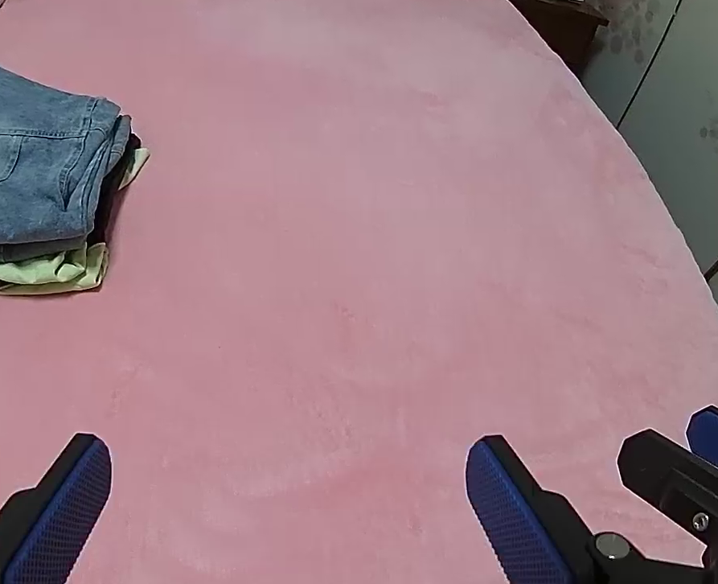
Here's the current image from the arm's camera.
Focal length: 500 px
Which one's further back, point (604, 35) or point (539, 401)?
Answer:
point (604, 35)
What is the distance between the camera and point (100, 81) in cm? A rough figure will do.
Answer:
69
Is it more than 100 cm from the camera to point (466, 170)? Return a boolean.
Answer:
false
How far away from the viewer does point (522, 339) sit in cm? A rough figure will do.
Answer:
53
What's the distance from my viewpoint to point (322, 261) in cm? A rough figure will do.
Answer:
55
How far back from the lens is point (634, 542) in cm? A rough figure will do.
Answer:
42
